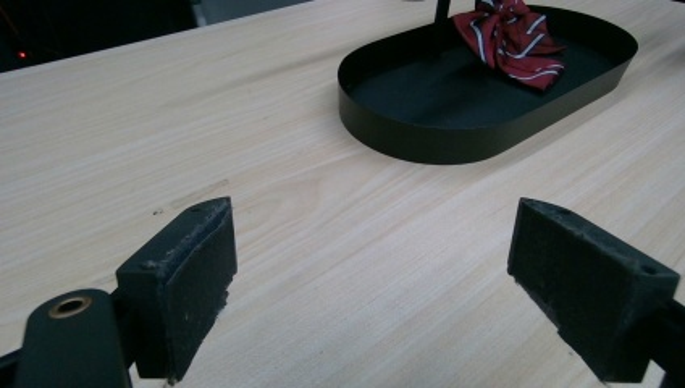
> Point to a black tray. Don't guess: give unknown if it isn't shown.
[420, 138]
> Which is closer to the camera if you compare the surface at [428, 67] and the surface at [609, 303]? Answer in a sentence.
Of the two, the surface at [428, 67] and the surface at [609, 303], the one nearest the camera is the surface at [609, 303].
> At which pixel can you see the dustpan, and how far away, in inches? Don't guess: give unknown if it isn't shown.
unknown
